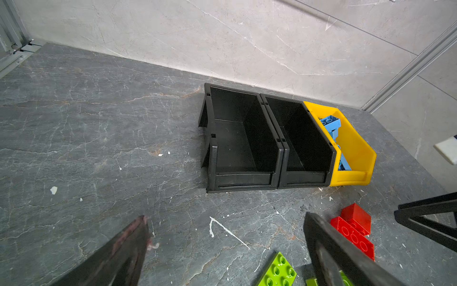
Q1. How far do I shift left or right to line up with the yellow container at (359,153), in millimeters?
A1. right by 302mm

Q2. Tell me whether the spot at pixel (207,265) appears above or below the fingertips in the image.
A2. below

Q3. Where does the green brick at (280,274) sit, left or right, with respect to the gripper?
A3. right

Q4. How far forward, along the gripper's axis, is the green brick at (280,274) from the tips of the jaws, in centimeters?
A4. 4.8cm

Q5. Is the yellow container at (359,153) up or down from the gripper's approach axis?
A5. down

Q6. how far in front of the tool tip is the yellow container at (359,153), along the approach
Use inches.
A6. 9.6in

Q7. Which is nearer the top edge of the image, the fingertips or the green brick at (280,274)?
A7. the fingertips

